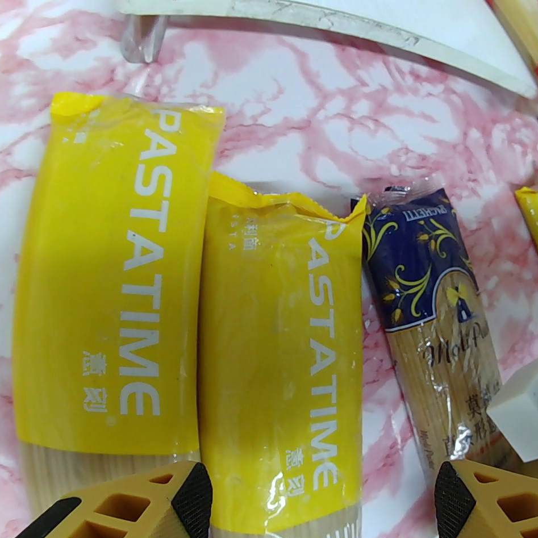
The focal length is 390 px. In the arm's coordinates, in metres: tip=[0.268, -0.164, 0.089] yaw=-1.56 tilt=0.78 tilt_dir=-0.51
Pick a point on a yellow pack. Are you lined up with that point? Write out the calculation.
Yellow pack: at (281, 370)
Going straight down, the gripper lands at: (233, 432)
Gap right in the image ≈ 0.019 m
Gap up in the image ≈ 0.026 m
Image right, in the arm's axes = (cos(yaw), sin(yaw)) = (cos(-1.56), sin(-1.56)) = (0.011, -1.000)
Image up, in the arm's axes = (-sin(yaw), cos(yaw)) = (1.000, 0.011)
Move = gap right × image right + gap up × image up = 0.019 × (0.011, -1.000) + 0.026 × (1.000, 0.011) = (0.026, -0.019) m
New position = tip + move = (0.268, -0.164) + (0.026, -0.019) = (0.294, -0.183) m
Length of the move = √(0.026² + (-0.019)²) = 0.032 m
Lined up (within 0.02 m)? 0.032 ≥ 0.02, so no
